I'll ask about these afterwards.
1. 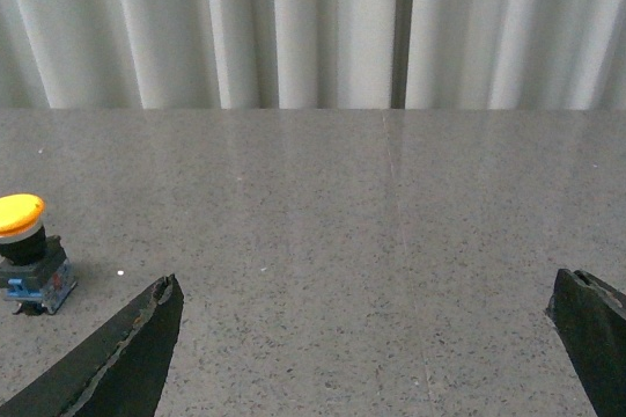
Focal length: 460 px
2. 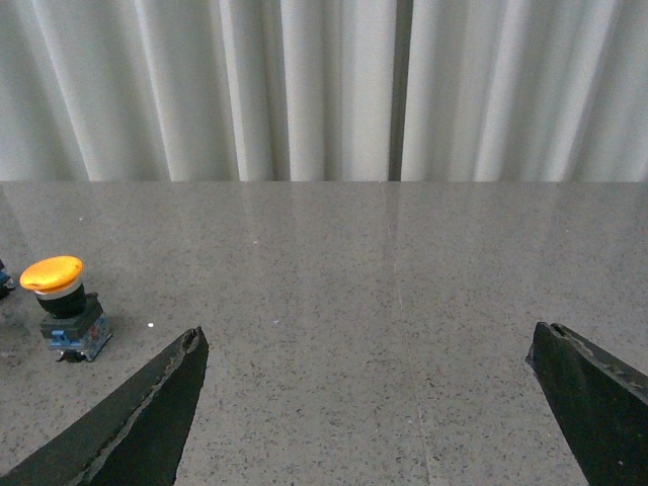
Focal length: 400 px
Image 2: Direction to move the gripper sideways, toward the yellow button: left.
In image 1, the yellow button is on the left.
